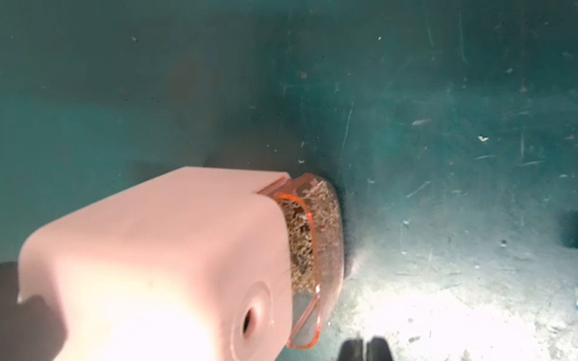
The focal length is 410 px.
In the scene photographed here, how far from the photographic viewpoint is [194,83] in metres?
0.19

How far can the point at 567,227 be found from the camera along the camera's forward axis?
0.14 metres

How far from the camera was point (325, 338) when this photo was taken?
19.5 cm

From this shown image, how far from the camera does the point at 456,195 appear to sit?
6.01 inches

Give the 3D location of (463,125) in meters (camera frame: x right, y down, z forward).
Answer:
(0.066, -0.019, 0.146)

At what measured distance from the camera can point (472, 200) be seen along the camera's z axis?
5.93 inches

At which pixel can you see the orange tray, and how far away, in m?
(310,254), 0.154 m

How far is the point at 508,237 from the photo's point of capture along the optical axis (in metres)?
0.15

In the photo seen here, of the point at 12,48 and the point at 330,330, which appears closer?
the point at 330,330

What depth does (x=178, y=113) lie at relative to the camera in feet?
0.65

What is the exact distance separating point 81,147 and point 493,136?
0.20 meters

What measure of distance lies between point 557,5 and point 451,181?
0.07 meters

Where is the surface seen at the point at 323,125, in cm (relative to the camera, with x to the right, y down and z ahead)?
(1.5, -2.2, 16.9)

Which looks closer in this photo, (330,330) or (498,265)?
(498,265)

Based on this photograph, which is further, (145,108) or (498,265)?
(145,108)

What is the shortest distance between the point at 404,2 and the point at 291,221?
0.284 feet

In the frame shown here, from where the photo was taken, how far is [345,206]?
6.82 inches
